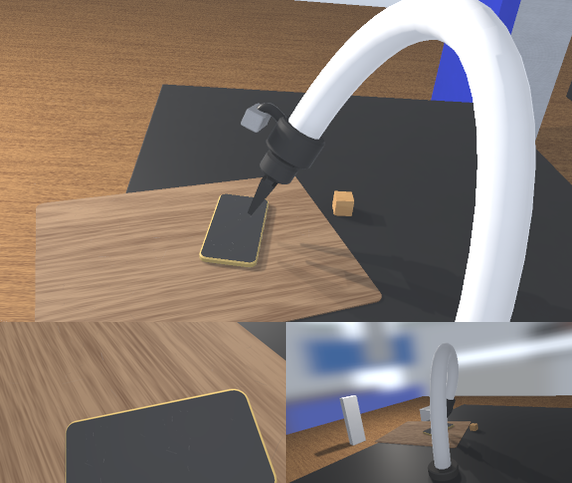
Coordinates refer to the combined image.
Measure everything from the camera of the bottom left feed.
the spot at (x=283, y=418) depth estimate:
0.138 m.
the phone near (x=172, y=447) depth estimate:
0.140 m.
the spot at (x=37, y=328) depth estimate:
0.228 m.
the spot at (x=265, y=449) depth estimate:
0.127 m.
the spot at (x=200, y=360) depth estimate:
0.166 m.
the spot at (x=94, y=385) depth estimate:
0.183 m.
